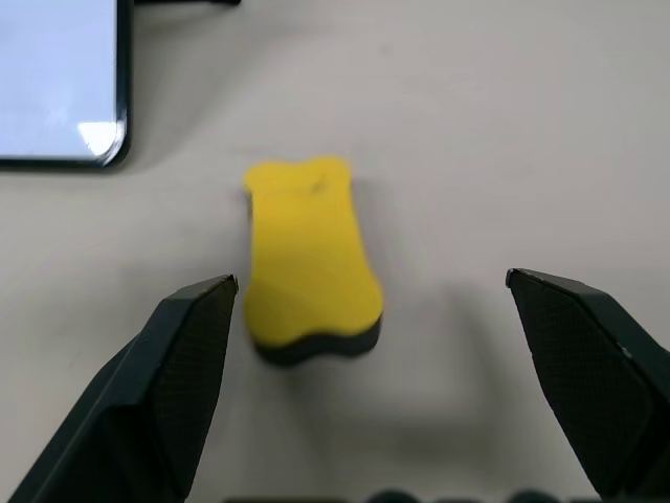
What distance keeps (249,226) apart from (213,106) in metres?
0.06

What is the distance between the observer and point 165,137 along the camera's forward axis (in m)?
0.15

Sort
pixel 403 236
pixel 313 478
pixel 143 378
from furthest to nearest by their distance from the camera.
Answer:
pixel 403 236 → pixel 313 478 → pixel 143 378

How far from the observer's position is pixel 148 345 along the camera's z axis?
0.07 metres

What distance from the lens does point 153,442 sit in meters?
0.06

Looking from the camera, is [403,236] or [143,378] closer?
[143,378]

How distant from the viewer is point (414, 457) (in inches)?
4.00

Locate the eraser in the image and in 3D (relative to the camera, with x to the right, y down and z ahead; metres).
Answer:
(311,257), at (-0.005, 0.002, 0.114)

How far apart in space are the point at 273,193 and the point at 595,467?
101 mm

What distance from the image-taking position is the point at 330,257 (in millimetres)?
114

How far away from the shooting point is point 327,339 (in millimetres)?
105

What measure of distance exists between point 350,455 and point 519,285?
0.06 metres

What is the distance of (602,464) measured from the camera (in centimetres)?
6.8

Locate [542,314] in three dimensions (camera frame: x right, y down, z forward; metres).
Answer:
(0.045, 0.014, 0.088)

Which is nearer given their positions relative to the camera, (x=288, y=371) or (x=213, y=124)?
(x=288, y=371)

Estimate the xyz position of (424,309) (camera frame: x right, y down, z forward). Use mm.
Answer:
(28, 17, 121)

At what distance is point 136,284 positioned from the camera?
0.413 ft
